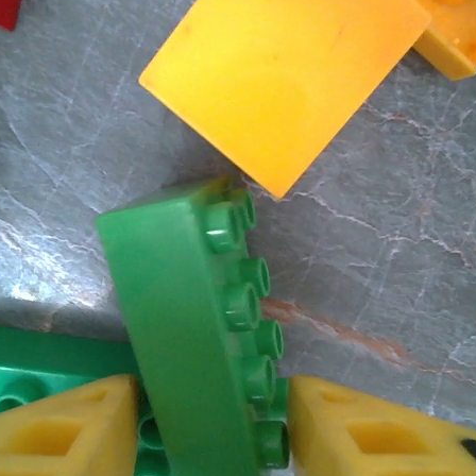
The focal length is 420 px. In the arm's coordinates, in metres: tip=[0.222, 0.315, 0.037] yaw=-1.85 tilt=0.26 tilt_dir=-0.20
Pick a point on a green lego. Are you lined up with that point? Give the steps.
Green lego: at (189, 285)
Going straight down, the gripper lands at: (215, 394)
Error right in the image ≈ -0.004 m
Error up in the image ≈ 0.031 m
Image right, in the arm's axes = (cos(yaw), sin(yaw)) = (cos(-1.85), sin(-1.85)) = (-0.276, -0.961)
Image up, in the arm's axes = (-sin(yaw), cos(yaw)) = (0.961, -0.276)
Move = error right · image right + error up · image up = -0.004 · (-0.276, -0.961) + 0.031 · (0.961, -0.276) = (0.031, -0.005) m
New position = tip + move = (0.222, 0.315) + (0.031, -0.005) = (0.253, 0.310) m
Distance to move = √(0.031² + (-0.005)²) = 0.031 m
Lined up (within 0.02 m)? 0.031 ≥ 0.02, so no
